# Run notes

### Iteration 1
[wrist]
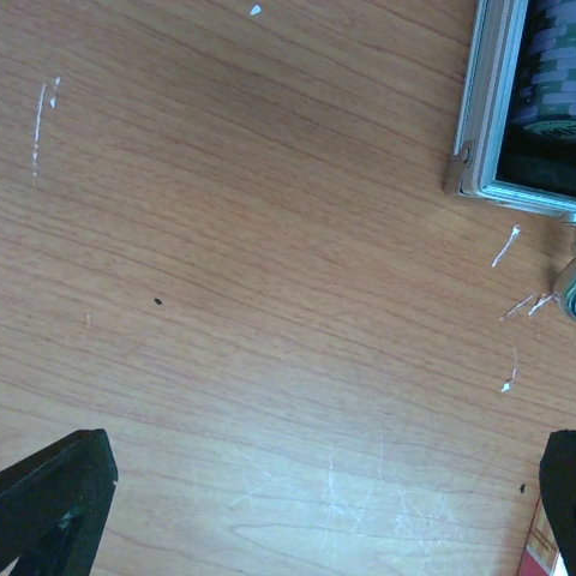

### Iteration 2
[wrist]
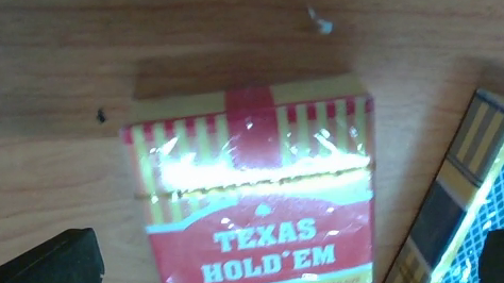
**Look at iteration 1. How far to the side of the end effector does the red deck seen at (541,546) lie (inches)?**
Right by 3.7 inches

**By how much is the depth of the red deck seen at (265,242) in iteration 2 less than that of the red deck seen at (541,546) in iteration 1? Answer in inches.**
3.3 inches

